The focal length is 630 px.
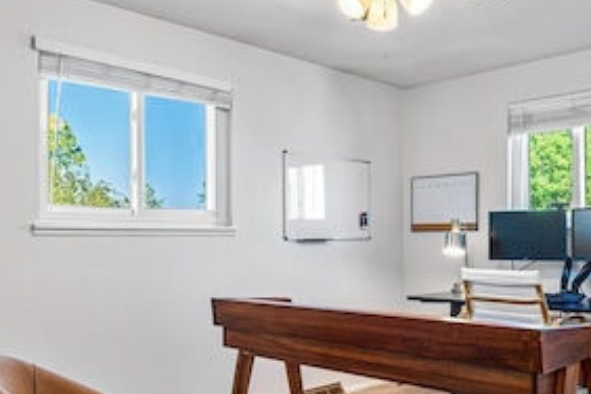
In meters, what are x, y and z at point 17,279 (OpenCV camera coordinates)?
(-1.39, 0.42, 3.10)

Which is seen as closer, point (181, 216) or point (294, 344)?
point (294, 344)

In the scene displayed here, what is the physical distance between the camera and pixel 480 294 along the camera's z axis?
11.0 ft

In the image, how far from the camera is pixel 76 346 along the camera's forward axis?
3273mm

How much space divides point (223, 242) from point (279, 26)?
137 cm

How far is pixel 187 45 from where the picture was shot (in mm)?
3932

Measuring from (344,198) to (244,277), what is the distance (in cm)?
116

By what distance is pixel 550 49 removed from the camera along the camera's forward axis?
4.36m

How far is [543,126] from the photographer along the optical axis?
4574 mm

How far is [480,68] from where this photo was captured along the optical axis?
4818 millimetres

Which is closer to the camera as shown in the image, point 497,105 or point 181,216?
point 181,216

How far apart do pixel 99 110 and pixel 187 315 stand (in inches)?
51.3

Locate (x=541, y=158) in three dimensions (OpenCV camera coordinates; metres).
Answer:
(1.78, -0.27, 4.62)

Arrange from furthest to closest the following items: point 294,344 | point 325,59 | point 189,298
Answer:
point 325,59 > point 189,298 > point 294,344

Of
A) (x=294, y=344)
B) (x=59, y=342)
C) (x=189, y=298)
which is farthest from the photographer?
(x=189, y=298)

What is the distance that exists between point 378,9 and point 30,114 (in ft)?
6.02

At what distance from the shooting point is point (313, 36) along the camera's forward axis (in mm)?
4091

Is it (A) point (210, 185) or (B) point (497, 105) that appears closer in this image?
(A) point (210, 185)

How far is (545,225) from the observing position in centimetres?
420

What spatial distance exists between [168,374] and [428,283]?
2.41 m

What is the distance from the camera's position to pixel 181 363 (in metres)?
3.72

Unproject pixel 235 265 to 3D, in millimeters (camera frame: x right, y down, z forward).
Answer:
(-394, 455, 4082)

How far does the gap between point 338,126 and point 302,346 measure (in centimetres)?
272
